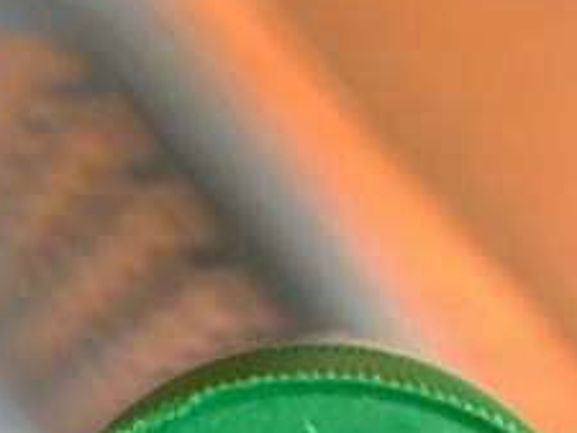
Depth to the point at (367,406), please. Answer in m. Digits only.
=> 0.074
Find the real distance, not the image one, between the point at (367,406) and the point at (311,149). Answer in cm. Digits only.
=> 55.8
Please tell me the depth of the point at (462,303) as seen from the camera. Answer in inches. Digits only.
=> 25.1
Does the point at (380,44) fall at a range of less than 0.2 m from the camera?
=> Nope
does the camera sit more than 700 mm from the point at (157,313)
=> Nope
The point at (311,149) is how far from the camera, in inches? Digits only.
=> 24.7
